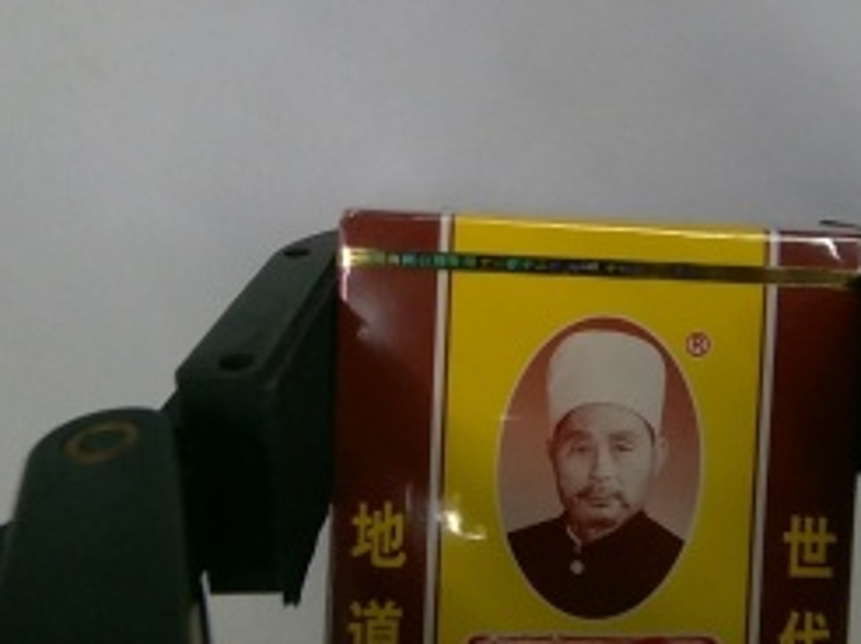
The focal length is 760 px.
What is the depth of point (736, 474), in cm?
8.3
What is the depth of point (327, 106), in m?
0.13
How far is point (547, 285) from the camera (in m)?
0.08
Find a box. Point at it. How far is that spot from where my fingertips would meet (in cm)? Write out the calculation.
Where the fingertips would meet: at (583, 267), depth ≈ 11.2 cm
Box: at (593, 407), depth ≈ 8.2 cm
Forward = object depth − fingertip depth = 8.2 − 11.2 = -3.0 cm
Right of the fingertips ≈ -0.1 cm
Down from the fingertips ≈ 1.3 cm
Distance = √(forward² + right² + down²) = √((-3.0)² + (-0.1)² + 1.3²) = 3.3 cm
